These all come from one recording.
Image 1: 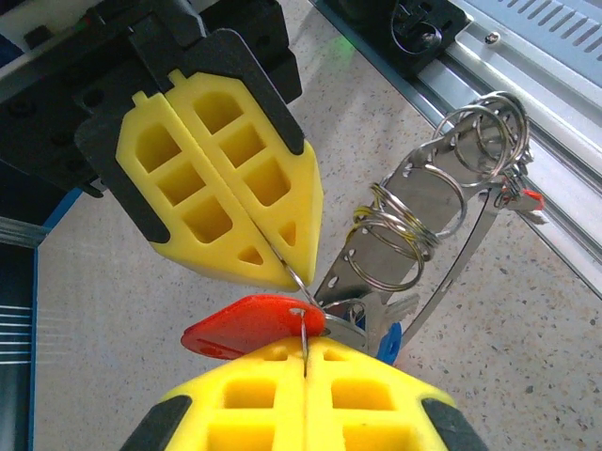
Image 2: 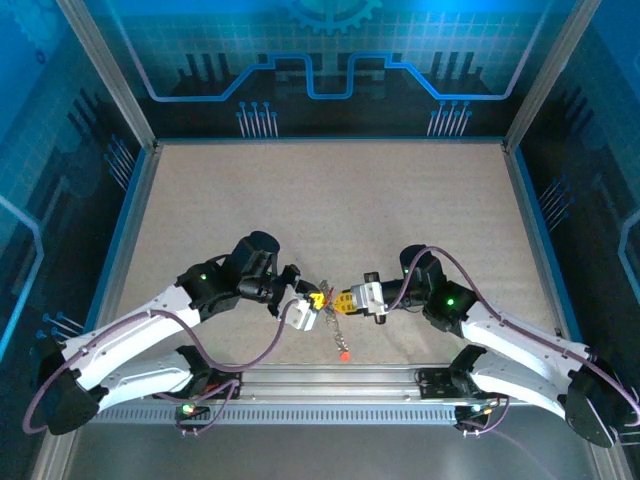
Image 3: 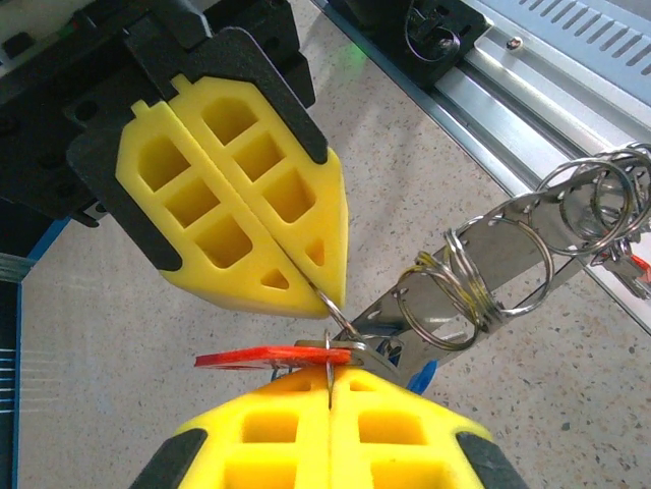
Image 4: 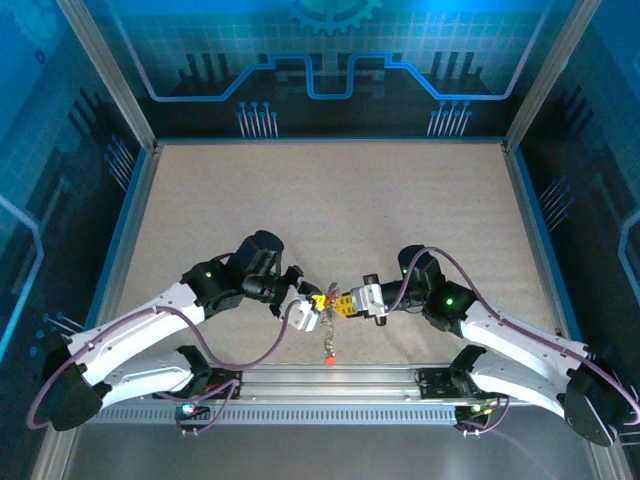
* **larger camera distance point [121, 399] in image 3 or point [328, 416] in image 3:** Point [121, 399] in image 3
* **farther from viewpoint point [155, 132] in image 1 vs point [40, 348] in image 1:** Point [40, 348] in image 1
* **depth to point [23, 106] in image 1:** 9.7 cm
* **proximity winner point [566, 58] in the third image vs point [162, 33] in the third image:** Point [162, 33] in the third image
